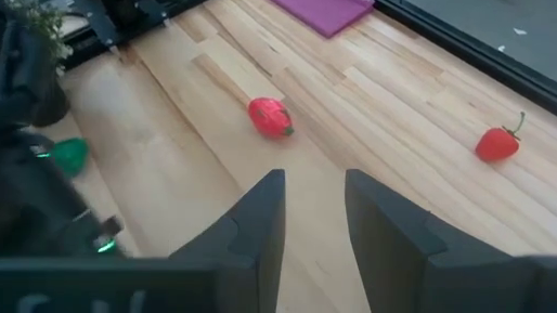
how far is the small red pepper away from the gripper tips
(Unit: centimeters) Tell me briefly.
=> About 40.0cm from the small red pepper.
